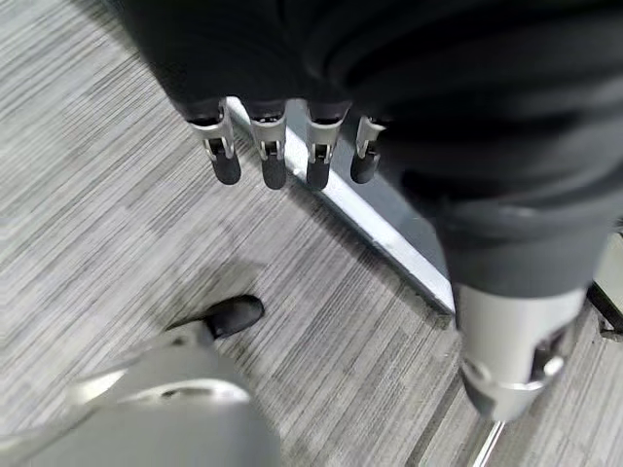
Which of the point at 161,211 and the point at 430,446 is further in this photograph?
the point at 430,446

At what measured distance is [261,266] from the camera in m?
0.641

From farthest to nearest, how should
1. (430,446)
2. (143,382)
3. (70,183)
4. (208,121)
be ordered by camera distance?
(430,446)
(70,183)
(143,382)
(208,121)

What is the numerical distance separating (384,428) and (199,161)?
70.9 centimetres

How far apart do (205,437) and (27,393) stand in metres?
0.553

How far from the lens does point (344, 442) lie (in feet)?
2.141

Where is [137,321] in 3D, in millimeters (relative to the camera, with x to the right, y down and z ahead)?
(-333, 132, 562)

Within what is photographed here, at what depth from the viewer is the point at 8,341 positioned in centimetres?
50.5

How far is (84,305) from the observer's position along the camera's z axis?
21.48 inches

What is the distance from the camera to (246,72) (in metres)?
0.068

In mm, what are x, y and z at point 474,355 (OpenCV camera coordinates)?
(27, 19, 54)

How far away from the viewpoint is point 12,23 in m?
0.551

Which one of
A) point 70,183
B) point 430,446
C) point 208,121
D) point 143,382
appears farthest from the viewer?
point 430,446

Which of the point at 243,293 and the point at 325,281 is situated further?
the point at 325,281

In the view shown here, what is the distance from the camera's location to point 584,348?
0.942 m

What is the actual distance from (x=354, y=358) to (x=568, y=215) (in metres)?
0.701

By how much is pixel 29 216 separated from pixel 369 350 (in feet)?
2.321

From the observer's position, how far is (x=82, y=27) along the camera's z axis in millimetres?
591

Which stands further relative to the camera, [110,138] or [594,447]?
[594,447]

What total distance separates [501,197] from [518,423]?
3.408ft

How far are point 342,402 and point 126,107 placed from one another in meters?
0.749

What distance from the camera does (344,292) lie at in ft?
2.280

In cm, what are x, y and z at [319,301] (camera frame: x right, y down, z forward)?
(0.2, 11.3, 67.3)
